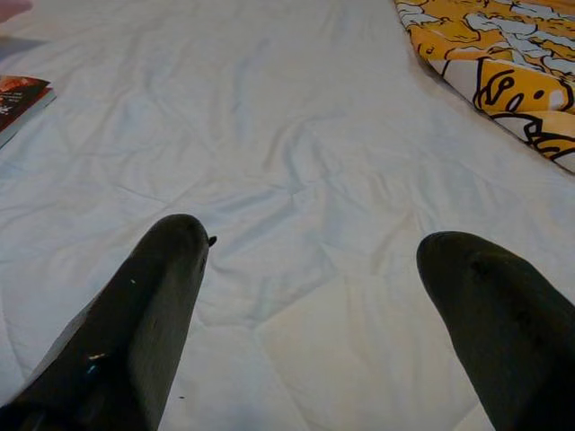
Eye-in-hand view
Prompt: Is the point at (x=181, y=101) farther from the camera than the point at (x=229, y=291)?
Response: yes

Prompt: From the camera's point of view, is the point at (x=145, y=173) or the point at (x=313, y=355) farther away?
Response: point at (x=145, y=173)

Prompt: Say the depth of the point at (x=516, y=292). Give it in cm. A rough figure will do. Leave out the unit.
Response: 7

